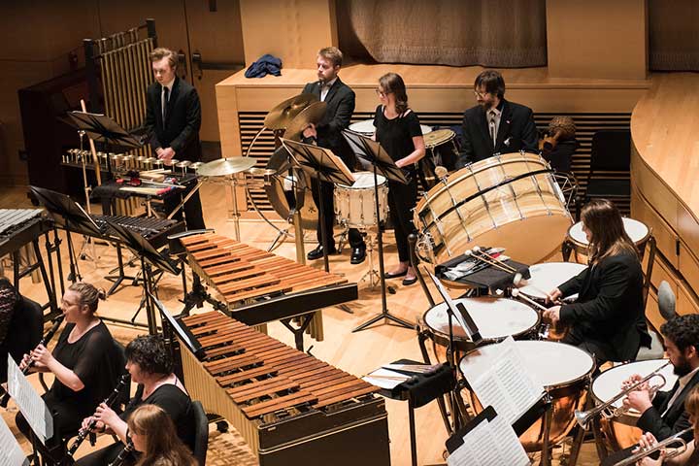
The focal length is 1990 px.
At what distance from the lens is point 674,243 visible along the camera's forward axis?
10.8 meters

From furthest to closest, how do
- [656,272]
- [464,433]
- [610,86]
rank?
[610,86] → [656,272] → [464,433]

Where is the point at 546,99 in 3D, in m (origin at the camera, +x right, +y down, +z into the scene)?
(1.39, -0.95, 14.14)

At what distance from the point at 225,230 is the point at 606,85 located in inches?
125

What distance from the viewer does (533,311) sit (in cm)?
879

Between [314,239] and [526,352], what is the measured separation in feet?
21.5

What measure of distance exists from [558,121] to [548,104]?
47 centimetres

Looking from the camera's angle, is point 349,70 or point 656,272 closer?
point 656,272

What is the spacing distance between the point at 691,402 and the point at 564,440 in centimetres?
235

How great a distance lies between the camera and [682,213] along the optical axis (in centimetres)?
1044

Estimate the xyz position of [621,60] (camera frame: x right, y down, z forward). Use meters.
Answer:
(1.91, -1.21, 14.02)

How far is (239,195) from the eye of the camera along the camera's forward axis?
15.6m

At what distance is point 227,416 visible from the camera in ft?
26.7

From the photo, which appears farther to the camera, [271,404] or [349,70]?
[349,70]

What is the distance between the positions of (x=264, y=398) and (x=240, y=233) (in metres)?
7.10

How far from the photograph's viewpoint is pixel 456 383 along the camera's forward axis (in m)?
7.89

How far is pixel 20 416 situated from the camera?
9.42 m

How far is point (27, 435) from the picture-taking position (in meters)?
9.24

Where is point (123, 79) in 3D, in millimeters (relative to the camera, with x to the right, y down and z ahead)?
(-1678, -1144, 14833)

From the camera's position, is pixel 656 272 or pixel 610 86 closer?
pixel 656 272

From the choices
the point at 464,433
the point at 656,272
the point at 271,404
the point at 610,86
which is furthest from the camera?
the point at 610,86

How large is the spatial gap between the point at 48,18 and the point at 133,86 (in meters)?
2.59

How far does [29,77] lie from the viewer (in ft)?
57.2
